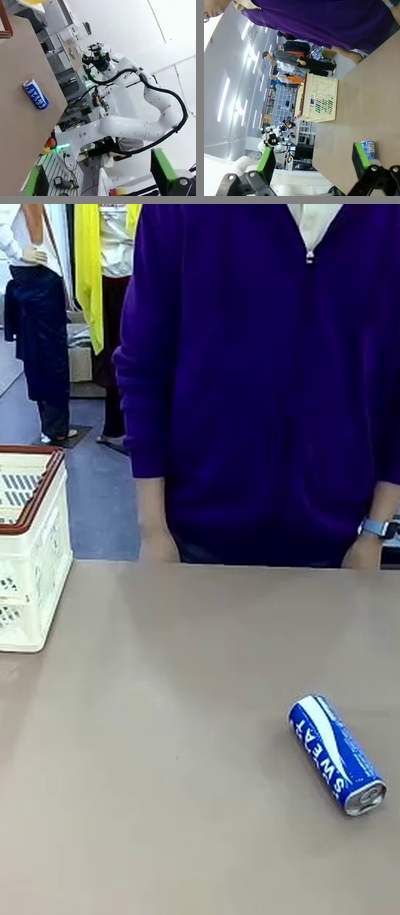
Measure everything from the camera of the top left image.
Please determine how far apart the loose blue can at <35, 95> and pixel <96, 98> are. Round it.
about 234 centimeters

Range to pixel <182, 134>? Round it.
about 383 centimeters

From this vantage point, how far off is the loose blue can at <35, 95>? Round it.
about 77 centimeters

